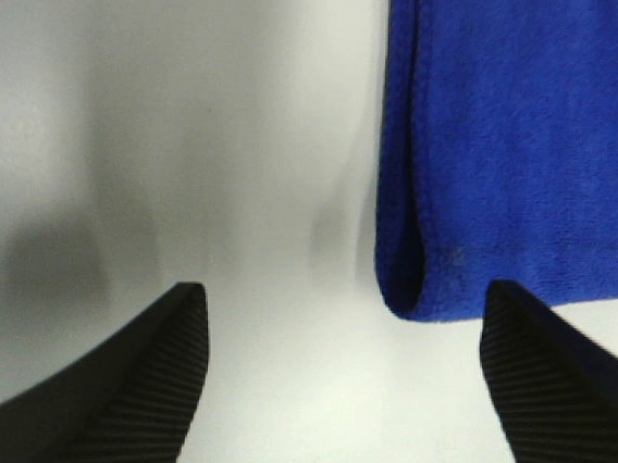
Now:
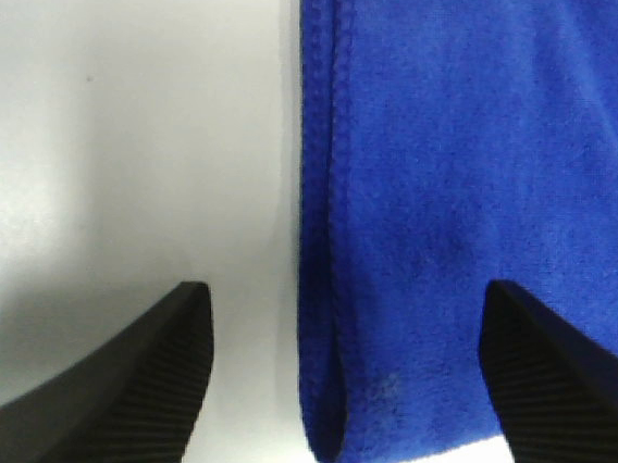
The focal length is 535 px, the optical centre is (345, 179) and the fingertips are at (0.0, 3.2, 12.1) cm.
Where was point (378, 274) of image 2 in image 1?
[448, 168]
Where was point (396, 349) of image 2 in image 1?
[461, 229]
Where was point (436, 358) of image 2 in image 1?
[491, 241]
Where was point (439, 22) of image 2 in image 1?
out of view
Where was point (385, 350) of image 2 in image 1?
[453, 229]
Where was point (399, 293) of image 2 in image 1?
[464, 186]
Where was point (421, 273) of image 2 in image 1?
[482, 170]
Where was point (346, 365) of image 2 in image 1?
[425, 236]
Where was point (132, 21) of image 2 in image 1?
out of view
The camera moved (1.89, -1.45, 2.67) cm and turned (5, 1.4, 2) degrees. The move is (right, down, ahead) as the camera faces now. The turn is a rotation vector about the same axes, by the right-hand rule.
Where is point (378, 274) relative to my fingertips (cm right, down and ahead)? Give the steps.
Same point in image 1: (448, 168)
Lens distortion: small
Corrected for the turn = (448, 168) rotated by (-5, -1.4, -2) degrees = (435, 211)
Disparity in y = 211 - 274 = -63 px
Pixels from centre = 211 - 179 = 32 px
Depth = (focal length * move down - pixels from centre * move ahead) / disparity = (535 * (-1.45) - 32 * 2.67) / (-63) = (-775.75 - 85.44) / (-63) = -861.19 / (-63) = 13.7 cm
Right of the camera = (x - centre x) * depth / focal length = (378 - 345) * 13.7 / 535 = 0.8 cm
Down from the camera = (y - centre y) * depth / focal length = (274 - 179) * 13.7 / 535 = 2.4 cm
Offset = (right, down, depth) - fingertips = (0.8, 2.4, 13.7) - (0.0, 3.2, 12.1) = (0.8, -0.8, 1.6) cm
Between the fingers? no
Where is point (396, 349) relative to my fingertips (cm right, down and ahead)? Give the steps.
Same point in image 1: (461, 229)
Lens distortion: small
Corrected for the turn = (461, 229) rotated by (-5, -1.4, -2) degrees = (451, 272)
Disparity in y = 272 - 349 = -77 px
Pixels from centre = 272 - 179 = 93 px
Depth = (focal length * move down - pixels from centre * move ahead) / disparity = (535 * (-1.45) - 93 * 2.67) / (-77) = (-775.75 - 248.31) / (-77) = -1024.06 / (-77) = 13.3 cm
Right of the camera = (x - centre x) * depth / focal length = (396 - 345) * 13.3 / 535 = 1.3 cm
Down from the camera = (y - centre y) * depth / focal length = (349 - 179) * 13.3 / 535 = 4.2 cm
Offset = (right, down, depth) - fingertips = (1.3, 4.2, 13.3) - (0.0, 3.2, 12.1) = (1.3, 1.0, 1.2) cm
Between the fingers? maybe
